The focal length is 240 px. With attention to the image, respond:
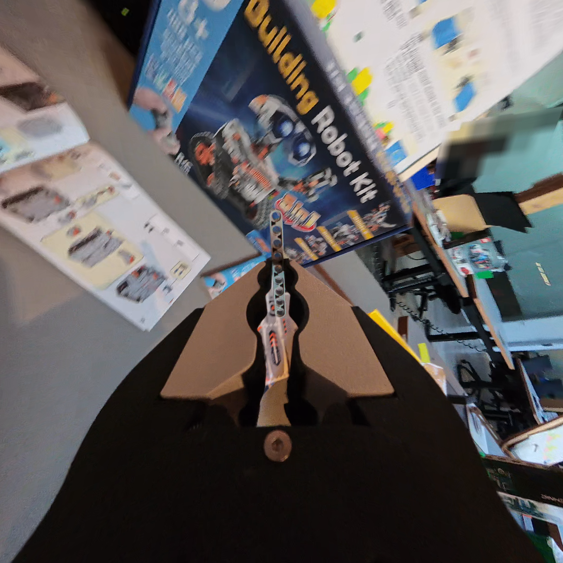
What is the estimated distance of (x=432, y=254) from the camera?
5.959ft

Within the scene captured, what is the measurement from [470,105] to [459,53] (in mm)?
63

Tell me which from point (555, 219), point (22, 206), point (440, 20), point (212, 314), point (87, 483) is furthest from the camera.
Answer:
point (555, 219)

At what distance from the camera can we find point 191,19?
8.39 inches

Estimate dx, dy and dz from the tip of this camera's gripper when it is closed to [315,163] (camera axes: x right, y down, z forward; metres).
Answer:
(0.040, -0.117, 0.107)

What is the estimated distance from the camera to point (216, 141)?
0.29m

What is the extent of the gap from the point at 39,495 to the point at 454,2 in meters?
0.60

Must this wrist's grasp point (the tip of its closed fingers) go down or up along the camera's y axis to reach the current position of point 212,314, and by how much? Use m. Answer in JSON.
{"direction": "down", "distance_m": 0.026}

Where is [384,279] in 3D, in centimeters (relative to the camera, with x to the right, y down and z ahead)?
(110.6, -2.7, 252.8)

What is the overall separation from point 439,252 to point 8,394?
2.06 meters

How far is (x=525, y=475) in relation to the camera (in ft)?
2.06

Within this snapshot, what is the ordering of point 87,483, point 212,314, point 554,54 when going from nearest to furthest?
point 87,483 → point 212,314 → point 554,54

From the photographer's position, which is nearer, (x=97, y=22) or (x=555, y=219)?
(x=97, y=22)

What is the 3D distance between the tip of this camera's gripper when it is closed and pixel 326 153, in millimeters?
162

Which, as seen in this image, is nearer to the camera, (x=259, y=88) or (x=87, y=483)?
(x=87, y=483)

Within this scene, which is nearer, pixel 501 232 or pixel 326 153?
pixel 326 153

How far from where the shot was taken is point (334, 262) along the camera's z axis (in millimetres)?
574

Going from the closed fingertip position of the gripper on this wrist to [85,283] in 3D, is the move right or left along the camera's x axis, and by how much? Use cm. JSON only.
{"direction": "left", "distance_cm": 19.0}

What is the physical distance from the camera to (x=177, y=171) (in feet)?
1.10

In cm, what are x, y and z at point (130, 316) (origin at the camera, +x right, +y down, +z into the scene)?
(-16.0, 3.7, 25.1)

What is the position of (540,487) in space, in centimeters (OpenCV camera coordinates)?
(66.4, 52.8, 60.5)

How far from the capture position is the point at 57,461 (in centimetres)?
19.0

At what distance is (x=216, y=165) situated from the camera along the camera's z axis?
312 mm

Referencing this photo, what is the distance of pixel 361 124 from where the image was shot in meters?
0.23

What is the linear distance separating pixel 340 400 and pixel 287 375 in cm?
33.4

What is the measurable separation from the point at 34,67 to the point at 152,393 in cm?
38.8

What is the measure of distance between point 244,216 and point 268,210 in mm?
46
